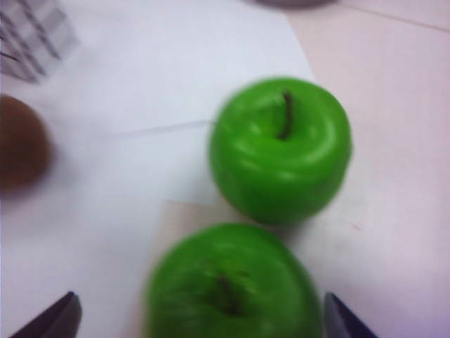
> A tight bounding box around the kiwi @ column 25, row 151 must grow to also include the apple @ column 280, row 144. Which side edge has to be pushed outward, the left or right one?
right
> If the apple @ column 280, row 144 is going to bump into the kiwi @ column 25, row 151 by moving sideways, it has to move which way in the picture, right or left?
left
